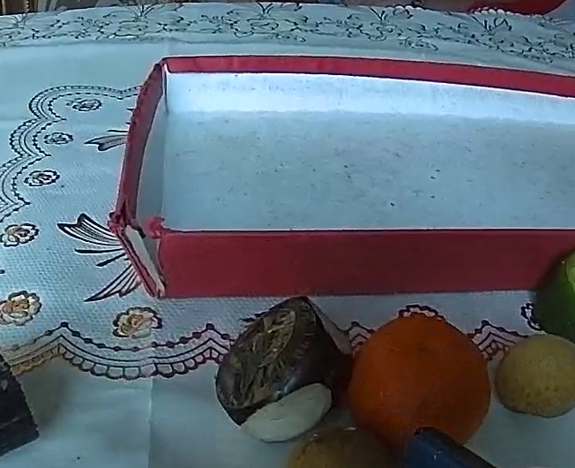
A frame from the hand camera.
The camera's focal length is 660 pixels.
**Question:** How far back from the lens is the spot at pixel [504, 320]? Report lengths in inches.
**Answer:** 9.8

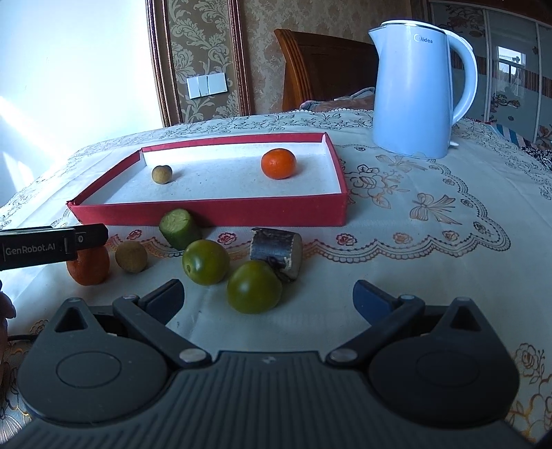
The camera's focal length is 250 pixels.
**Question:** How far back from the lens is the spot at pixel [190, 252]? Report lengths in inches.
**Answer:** 6.9

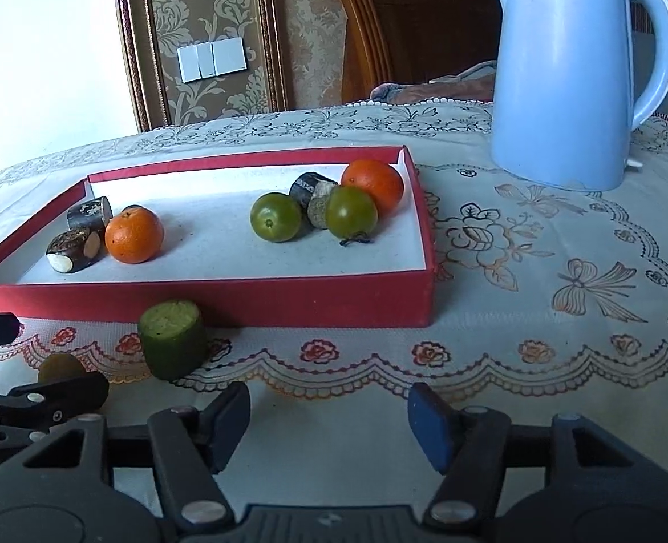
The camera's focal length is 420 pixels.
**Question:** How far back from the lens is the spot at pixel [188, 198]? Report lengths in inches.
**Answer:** 14.6

